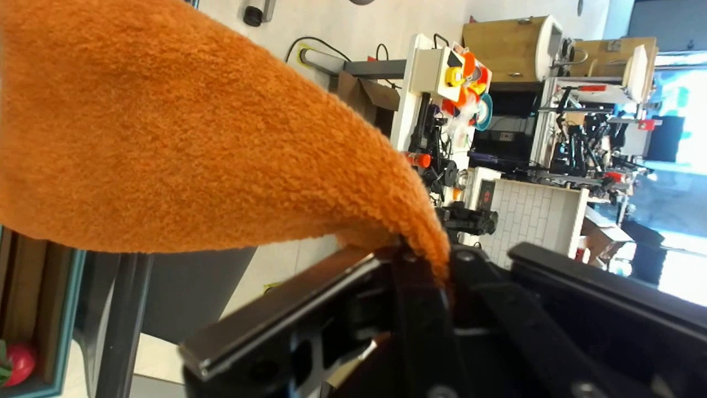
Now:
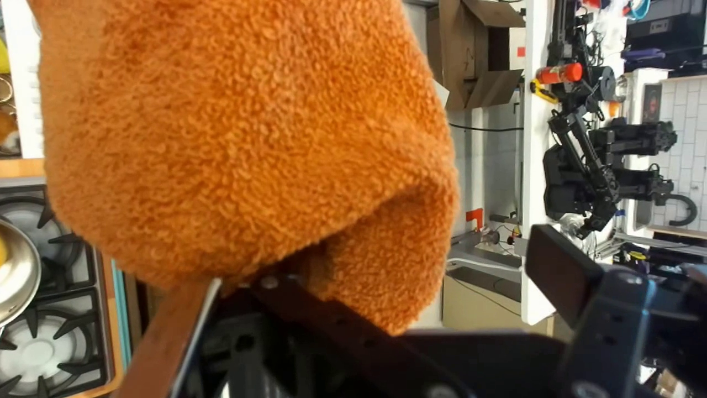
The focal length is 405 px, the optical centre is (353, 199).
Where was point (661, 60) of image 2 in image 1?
[494, 164]
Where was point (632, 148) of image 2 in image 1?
[462, 227]
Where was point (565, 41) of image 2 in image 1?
[423, 135]
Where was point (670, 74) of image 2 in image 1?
[502, 176]
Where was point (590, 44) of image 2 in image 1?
[444, 140]
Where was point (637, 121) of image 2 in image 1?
[473, 207]
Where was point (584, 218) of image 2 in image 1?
hidden
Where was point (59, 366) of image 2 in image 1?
out of view
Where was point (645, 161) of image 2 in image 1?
[475, 239]
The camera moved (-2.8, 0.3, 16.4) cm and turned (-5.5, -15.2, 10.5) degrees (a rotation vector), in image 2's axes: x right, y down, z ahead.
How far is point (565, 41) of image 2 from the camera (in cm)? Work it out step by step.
In image 1: (423, 135)
Lens distortion: small
Without the rotation = (423, 135) rotated by (5.5, 15.2, -10.5) degrees = (526, 64)
Parallax in x = 526 - 565 = -39 px
Pixels from centre = 526 - 353 = 173 px
Depth = (focal length * move right - pixels from centre * move ahead) / parallax = (405 * (-2.8) - 173 * 16.4) / (-39) = (-1134 - 2837.2) / (-39) = -3971.2 / (-39) = 101.8 cm
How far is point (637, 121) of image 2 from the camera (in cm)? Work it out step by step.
In image 1: (473, 207)
Lens distortion: small
Without the rotation = (473, 207) rotated by (5.5, 15.2, -10.5) degrees = (599, 131)
Parallax in x = 599 - 637 = -38 px
Pixels from centre = 599 - 353 = 246 px
Depth = (focal length * move right - pixels from centre * move ahead) / parallax = (405 * (-2.8) - 246 * 16.4) / (-38) = (-1134 - 4034.4) / (-38) = -5168.4 / (-38) = 136.0 cm
